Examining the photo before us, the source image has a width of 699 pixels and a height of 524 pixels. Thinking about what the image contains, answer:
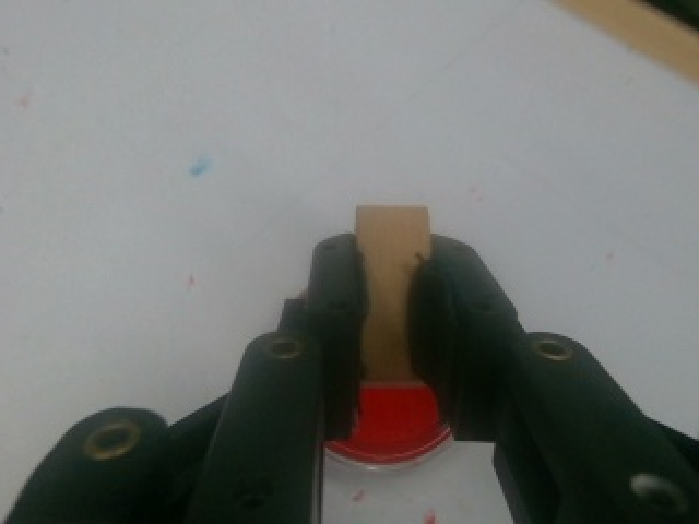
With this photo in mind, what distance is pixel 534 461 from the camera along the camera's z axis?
0.063 metres

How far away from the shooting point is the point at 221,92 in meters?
0.253

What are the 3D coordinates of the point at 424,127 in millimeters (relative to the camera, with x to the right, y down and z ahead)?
(42, -74, 261)

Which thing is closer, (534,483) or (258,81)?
(534,483)

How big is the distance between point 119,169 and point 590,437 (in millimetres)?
226

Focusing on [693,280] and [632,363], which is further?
[693,280]

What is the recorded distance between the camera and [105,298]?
19.4cm

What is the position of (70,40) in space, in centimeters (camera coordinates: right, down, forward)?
(-15.1, -12.1, 25.7)

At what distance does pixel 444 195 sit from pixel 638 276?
0.105m

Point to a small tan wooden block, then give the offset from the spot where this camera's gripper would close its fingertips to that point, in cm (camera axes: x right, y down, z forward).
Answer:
[392,284], offset (0.0, -0.2, -1.4)

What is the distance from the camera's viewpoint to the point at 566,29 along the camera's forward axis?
0.319m

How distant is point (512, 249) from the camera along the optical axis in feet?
0.762

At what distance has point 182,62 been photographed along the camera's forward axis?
0.260 metres

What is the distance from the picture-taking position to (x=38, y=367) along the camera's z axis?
0.587 feet

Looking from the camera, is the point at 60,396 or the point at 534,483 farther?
the point at 60,396

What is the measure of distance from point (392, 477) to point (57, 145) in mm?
211

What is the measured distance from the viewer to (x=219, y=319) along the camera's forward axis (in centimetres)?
19.7

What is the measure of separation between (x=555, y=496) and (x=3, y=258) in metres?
0.221
